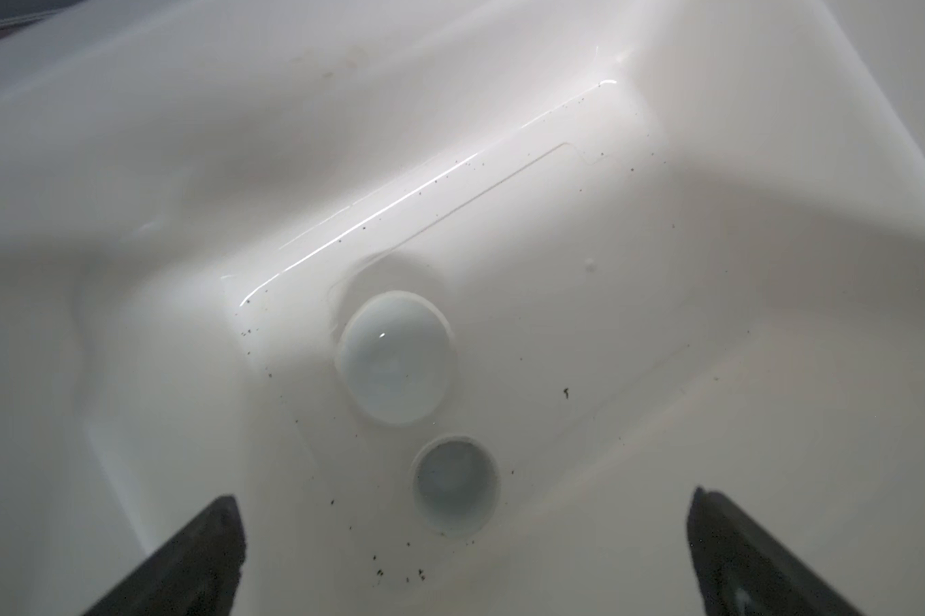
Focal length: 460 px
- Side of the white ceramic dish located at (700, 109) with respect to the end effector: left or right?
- Right.
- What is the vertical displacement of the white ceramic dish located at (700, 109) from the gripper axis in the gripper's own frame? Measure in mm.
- 42 mm up.
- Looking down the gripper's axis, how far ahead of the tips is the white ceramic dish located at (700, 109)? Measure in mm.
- 204 mm.
